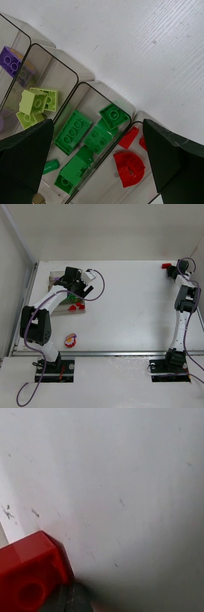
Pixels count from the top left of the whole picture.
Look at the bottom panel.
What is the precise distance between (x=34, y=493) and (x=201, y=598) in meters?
0.081

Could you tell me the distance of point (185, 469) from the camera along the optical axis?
6.8cm

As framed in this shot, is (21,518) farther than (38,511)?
Yes

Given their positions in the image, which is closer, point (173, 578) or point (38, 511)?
point (173, 578)

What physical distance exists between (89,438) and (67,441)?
11mm

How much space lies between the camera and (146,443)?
74 mm

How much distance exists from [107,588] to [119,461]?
0.054 meters

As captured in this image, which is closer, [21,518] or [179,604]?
[179,604]

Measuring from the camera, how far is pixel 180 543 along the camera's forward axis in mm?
79

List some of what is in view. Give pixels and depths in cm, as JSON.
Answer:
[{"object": "red brick", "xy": [21, 579], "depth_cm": 13.3}]

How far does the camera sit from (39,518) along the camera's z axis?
14.8 centimetres

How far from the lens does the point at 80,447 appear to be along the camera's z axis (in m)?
0.096

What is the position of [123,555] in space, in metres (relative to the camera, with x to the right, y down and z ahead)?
(0.006, 0.013, 0.103)

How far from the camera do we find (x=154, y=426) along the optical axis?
70 millimetres

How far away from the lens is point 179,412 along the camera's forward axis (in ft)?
0.210

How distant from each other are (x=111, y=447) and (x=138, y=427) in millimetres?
12

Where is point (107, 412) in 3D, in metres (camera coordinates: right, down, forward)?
(0.001, -0.020, 0.080)

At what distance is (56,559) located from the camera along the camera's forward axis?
13.8 cm
